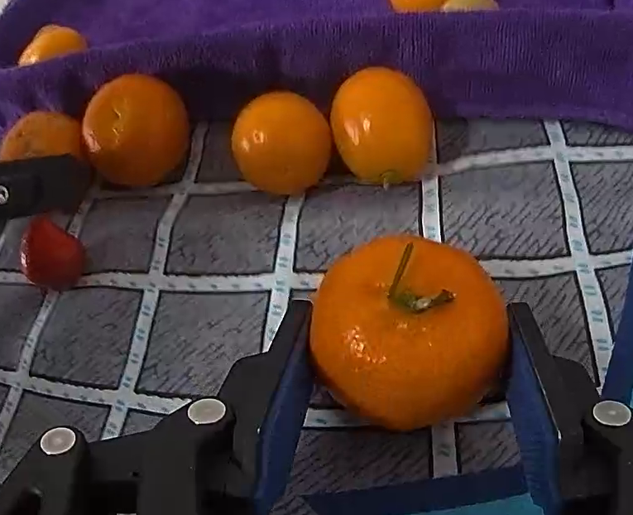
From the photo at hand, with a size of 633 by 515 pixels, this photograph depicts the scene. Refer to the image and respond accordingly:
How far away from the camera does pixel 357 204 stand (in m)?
0.151

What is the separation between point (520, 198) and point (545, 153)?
2.0 centimetres

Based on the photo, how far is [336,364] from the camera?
0.334 ft

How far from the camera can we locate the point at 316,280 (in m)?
0.141

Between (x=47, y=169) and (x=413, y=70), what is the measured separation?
12.3 centimetres

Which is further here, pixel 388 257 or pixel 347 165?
pixel 347 165

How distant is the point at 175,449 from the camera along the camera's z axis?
74 millimetres

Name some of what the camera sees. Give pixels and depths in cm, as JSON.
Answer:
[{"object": "stemmed mandarin", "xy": [411, 332], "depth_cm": 9.7}, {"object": "small red fruit", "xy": [53, 255], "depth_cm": 14.9}]

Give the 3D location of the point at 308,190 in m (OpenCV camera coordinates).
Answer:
(-0.003, -0.021, 0.158)

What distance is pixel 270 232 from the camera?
0.503 ft

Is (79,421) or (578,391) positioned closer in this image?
(578,391)

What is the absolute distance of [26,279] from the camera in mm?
166

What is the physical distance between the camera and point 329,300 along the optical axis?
0.352ft

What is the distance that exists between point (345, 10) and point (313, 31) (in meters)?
0.069

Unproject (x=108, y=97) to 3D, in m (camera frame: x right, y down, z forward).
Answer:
(-0.074, -0.052, 0.162)

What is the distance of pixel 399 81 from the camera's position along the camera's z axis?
143mm

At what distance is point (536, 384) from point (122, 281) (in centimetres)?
12.4

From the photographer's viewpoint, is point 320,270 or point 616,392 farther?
point 320,270
